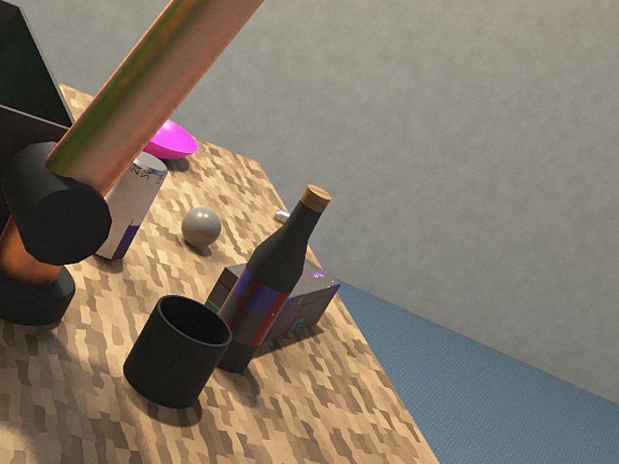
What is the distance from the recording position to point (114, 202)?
114.9 cm

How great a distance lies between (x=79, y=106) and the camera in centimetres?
161.5

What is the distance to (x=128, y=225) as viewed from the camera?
115.9 cm

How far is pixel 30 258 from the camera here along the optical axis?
3.116 feet

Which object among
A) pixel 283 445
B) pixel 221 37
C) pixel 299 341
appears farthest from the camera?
pixel 299 341

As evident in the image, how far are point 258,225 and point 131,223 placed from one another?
42.3 centimetres

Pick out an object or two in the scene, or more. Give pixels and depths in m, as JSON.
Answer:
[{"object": "bottle", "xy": [268, 281], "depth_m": 1.051}, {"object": "ball", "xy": [201, 226], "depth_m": 1.321}, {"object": "mug", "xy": [174, 355], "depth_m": 0.943}, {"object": "can", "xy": [131, 204], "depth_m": 1.146}]

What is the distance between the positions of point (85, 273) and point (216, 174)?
58.0 centimetres

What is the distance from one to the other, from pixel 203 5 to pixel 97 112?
0.474 feet

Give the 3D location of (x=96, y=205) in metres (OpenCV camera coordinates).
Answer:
(-0.208, -0.026, 0.930)

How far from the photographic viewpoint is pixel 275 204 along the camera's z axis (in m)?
1.698

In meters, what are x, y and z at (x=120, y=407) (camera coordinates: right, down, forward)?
(-0.183, 0.169, 0.925)

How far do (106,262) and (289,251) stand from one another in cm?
25.9

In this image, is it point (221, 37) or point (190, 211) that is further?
point (190, 211)

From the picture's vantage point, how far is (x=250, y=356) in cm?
109.7

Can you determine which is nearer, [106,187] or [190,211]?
[106,187]

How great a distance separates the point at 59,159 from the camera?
3.042 feet

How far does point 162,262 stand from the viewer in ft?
4.113
